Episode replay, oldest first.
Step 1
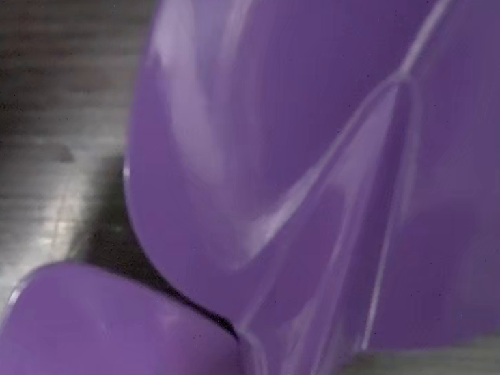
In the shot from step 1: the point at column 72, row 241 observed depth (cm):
7.9
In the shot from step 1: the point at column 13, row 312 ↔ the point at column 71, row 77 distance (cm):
4.3
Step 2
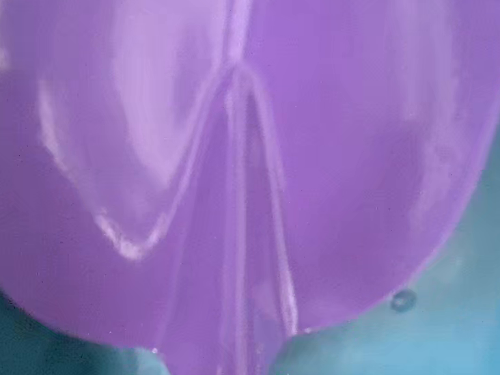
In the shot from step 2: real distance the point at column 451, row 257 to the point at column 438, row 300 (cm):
1.1
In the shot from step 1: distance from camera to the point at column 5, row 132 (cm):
7.1
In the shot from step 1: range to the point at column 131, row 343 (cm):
8.3
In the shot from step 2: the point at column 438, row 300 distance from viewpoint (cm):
10.9
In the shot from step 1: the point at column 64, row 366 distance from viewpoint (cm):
8.5
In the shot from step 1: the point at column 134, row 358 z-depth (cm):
8.4
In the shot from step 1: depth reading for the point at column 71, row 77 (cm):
6.8
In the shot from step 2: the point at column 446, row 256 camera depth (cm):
10.4
